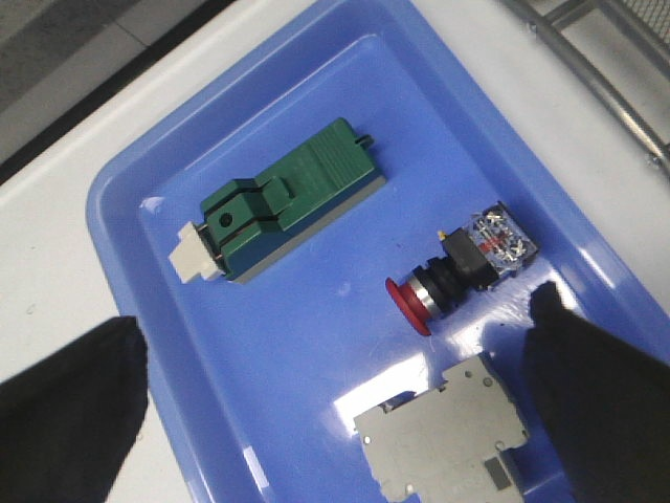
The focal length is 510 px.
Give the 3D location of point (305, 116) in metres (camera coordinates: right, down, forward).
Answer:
(-0.021, -0.075, 0.344)

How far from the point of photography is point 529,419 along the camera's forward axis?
10.49 inches

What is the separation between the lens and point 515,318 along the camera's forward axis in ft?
0.912

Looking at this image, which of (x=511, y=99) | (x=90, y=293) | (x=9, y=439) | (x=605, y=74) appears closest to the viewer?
(x=9, y=439)

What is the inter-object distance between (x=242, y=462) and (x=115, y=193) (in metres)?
0.197

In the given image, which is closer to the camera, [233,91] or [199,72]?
[233,91]

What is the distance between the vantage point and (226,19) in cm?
38.3

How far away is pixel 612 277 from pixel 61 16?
359mm

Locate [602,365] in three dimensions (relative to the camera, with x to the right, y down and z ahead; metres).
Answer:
(0.042, 0.022, 0.082)

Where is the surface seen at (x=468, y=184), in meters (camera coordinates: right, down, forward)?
(0.077, -0.025, 0.300)

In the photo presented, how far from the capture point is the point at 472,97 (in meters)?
0.283

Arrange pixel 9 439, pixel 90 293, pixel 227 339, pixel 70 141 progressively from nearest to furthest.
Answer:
pixel 9 439 → pixel 227 339 → pixel 90 293 → pixel 70 141

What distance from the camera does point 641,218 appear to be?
0.272 m

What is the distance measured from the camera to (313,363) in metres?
0.312

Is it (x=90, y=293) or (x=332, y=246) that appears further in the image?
(x=90, y=293)

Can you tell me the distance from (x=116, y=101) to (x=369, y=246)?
0.238m

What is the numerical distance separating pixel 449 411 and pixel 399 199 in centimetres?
12.4

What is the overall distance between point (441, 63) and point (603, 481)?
252 mm

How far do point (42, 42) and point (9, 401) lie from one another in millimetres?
347

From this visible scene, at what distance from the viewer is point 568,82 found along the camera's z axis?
0.297 meters

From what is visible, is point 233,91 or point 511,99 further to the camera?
point 233,91

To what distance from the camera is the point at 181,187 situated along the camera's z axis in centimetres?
36.8

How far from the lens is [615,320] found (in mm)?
250
